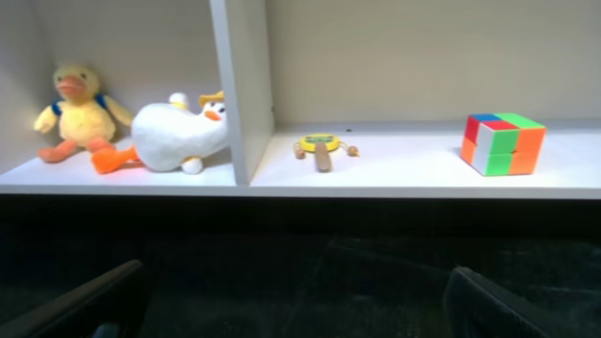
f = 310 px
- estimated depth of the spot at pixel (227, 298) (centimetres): 30
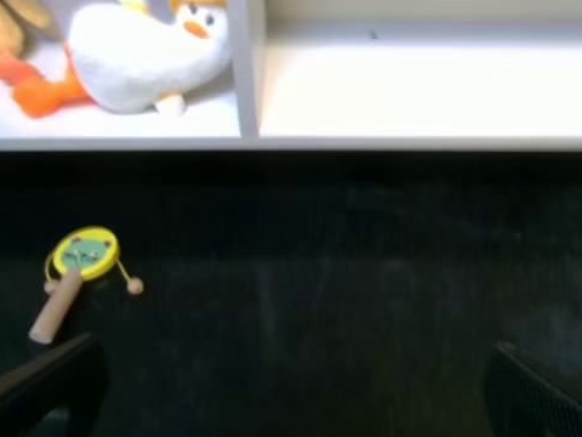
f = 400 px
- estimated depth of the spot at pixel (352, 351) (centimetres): 28
